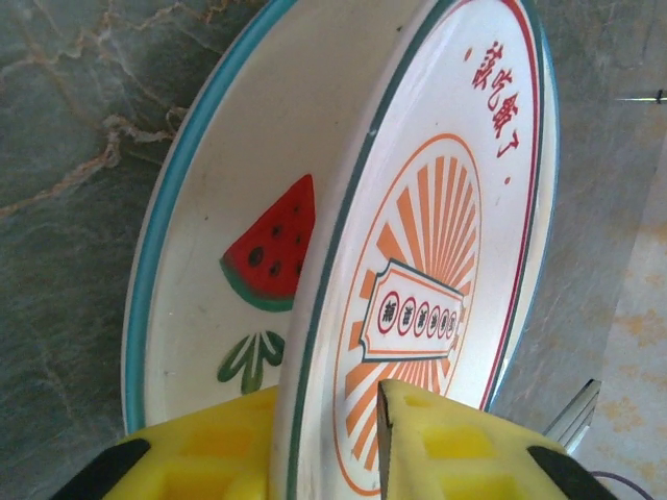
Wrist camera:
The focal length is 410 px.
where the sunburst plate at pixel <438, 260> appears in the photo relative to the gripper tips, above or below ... Above.
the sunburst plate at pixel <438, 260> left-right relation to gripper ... Right.
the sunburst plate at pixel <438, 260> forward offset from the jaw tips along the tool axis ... 5 cm.
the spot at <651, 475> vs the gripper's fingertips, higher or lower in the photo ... Lower.
